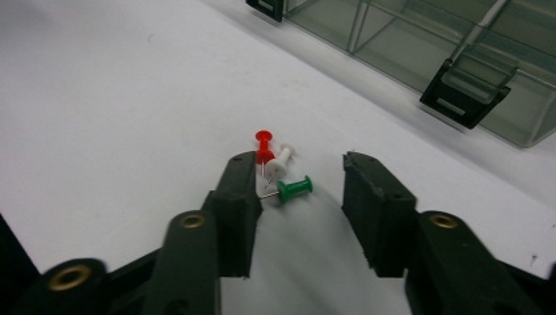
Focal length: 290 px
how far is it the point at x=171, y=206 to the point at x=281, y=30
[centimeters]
It comes to 12.1 centimeters.
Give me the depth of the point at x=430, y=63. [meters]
Close to 0.131 meters.
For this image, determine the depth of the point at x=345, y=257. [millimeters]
Somewhere near 103 millimeters.
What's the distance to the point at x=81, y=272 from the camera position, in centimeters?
Its depth is about 5.6 centimeters.
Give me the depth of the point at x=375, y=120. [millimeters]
Approximately 138 millimeters.
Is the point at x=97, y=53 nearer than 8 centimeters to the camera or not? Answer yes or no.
No.
